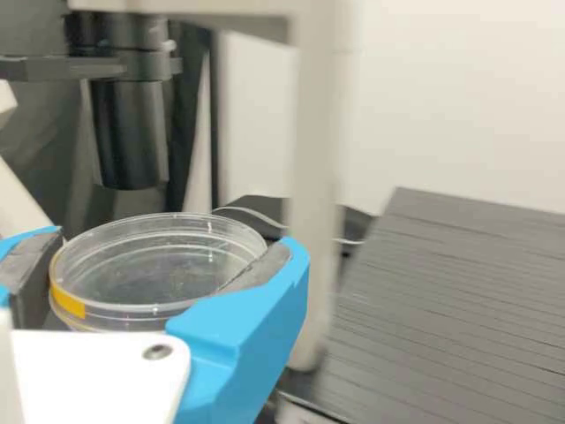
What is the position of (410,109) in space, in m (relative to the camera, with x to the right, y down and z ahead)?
(0.253, -0.200, 0.787)

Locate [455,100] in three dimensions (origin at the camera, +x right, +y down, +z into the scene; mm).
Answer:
(325, -209, 753)

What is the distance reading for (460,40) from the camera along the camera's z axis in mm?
721

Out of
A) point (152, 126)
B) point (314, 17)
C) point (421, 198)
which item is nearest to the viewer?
point (314, 17)

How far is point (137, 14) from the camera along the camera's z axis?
21.9cm

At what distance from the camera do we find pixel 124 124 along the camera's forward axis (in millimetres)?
238

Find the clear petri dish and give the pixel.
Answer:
(154, 275)

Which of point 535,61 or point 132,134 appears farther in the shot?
point 535,61

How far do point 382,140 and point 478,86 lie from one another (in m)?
0.194

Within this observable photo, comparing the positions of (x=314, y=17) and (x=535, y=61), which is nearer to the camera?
(x=314, y=17)

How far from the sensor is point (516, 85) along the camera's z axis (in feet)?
2.330

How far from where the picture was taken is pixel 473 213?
57.6 cm

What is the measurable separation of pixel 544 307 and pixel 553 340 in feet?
0.165

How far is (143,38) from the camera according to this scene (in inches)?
8.85

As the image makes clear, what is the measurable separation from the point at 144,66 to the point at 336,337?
0.227m

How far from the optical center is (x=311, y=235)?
0.719 ft

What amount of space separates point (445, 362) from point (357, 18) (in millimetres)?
683

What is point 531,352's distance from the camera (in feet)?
0.974
